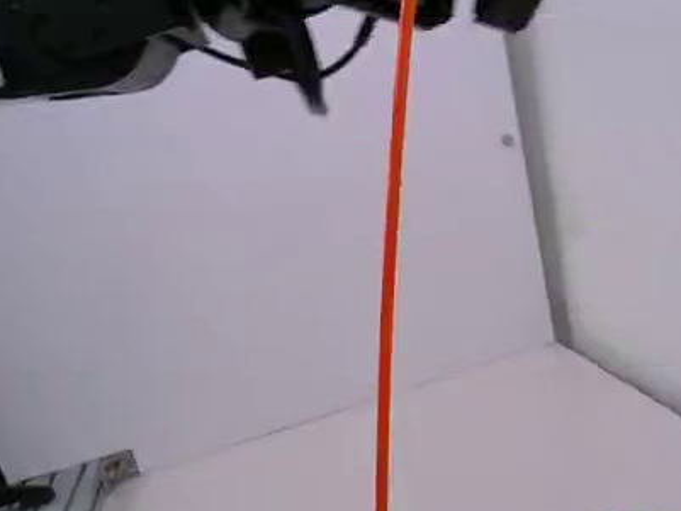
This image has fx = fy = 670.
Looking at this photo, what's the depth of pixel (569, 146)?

Seen from the camera, pixel (569, 146) lies at a depth of 0.841 metres.

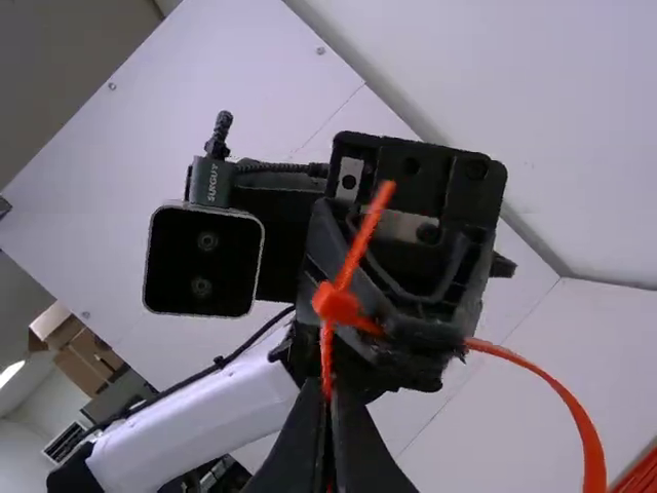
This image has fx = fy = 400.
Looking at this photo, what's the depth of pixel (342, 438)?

Seen from the camera, pixel (342, 438) lies at a depth of 0.065 metres.

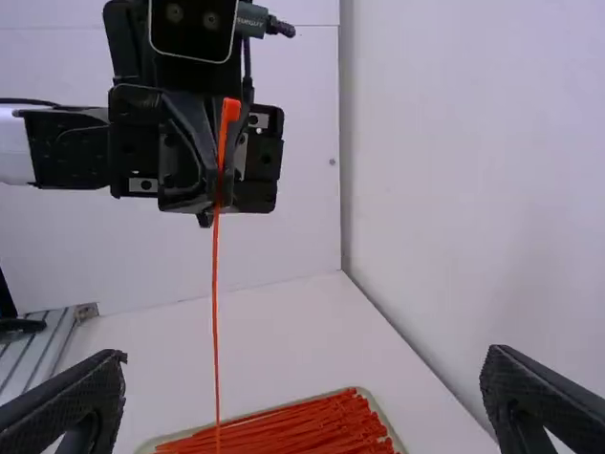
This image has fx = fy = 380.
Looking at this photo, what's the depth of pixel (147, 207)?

Seen from the camera, pixel (147, 207) lies at a depth of 0.831 metres.

